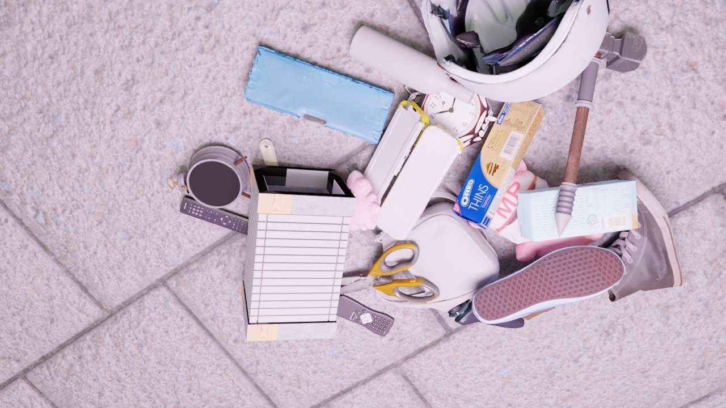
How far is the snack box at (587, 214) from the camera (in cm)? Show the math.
Opposite edges: (517, 217), (637, 203)
True span ≈ 18.6 cm
Span in pixels = √((637 - 517)² + (217 - 203)²) = 121 px
Focal length ≈ 520 px
Depth = focal length × true span / span in pixels = 520 × 18.6 / 121 = 79.9 cm
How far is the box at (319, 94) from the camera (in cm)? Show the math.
Opposite edges: (249, 72), (386, 120)
True span ≈ 23.2 cm
Span in pixels = √((386 - 249)² + (120 - 72)²) = 145 px
Depth = focal length × true span / span in pixels = 520 × 23.2 / 145 = 83.2 cm
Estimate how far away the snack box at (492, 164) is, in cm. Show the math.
Opposite edges: (530, 101), (469, 222)
True span ≈ 21.1 cm
Span in pixels = √((530 - 469)² + (222 - 101)²) = 136 px
Depth = focal length × true span / span in pixels = 520 × 21.1 / 136 = 80.7 cm
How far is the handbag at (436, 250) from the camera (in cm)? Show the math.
Opposite edges: (378, 258), (498, 258)
True span ≈ 21.3 cm
Span in pixels = 498 - 378 = 120 px
Depth = focal length × true span / span in pixels = 520 × 21.3 / 120 = 92.3 cm
